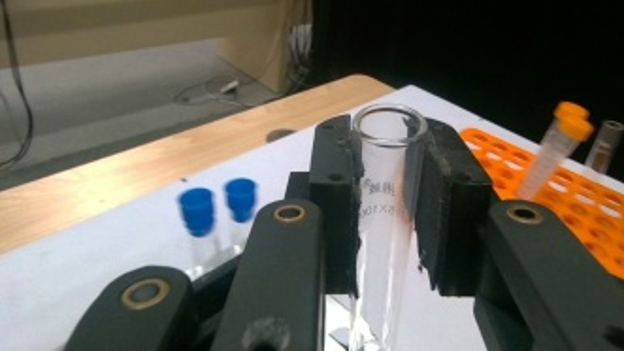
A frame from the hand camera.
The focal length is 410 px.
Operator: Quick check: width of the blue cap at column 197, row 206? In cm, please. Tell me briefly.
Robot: 1.3 cm, roughly.
